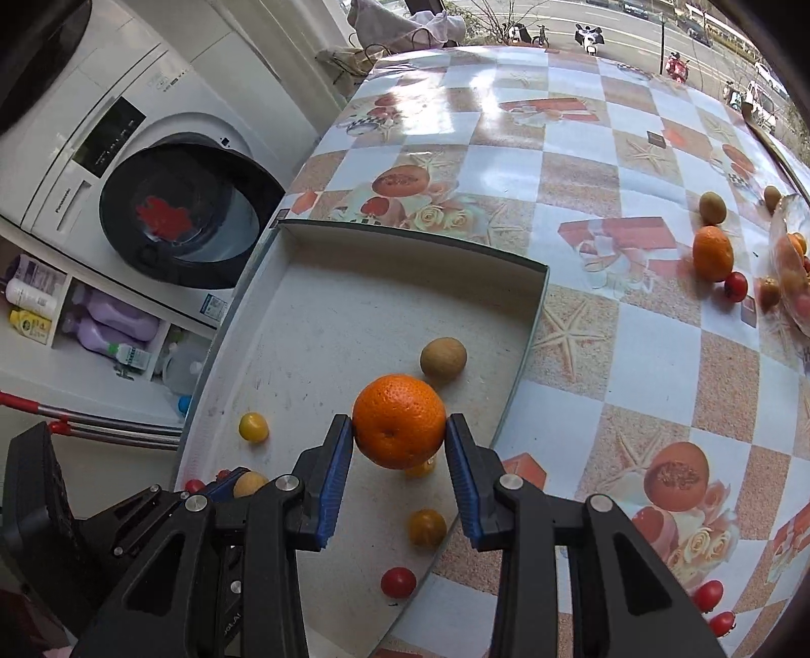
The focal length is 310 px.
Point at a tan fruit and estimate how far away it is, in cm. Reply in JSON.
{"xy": [443, 359], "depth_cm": 16.2}
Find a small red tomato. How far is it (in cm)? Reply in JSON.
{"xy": [398, 583], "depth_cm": 13.6}
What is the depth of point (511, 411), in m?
0.16
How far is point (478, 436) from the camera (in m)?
0.16
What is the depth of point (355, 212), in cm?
25.0
